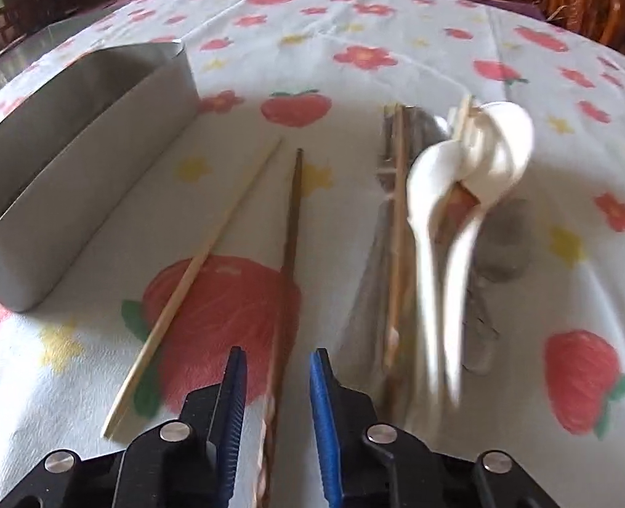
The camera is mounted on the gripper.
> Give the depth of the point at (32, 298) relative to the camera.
About 15.8 centimeters from the camera.
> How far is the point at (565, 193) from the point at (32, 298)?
It comes to 31.2 centimeters.
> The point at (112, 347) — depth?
That's 14.9 centimeters.
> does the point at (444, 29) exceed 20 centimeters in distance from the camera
Yes.
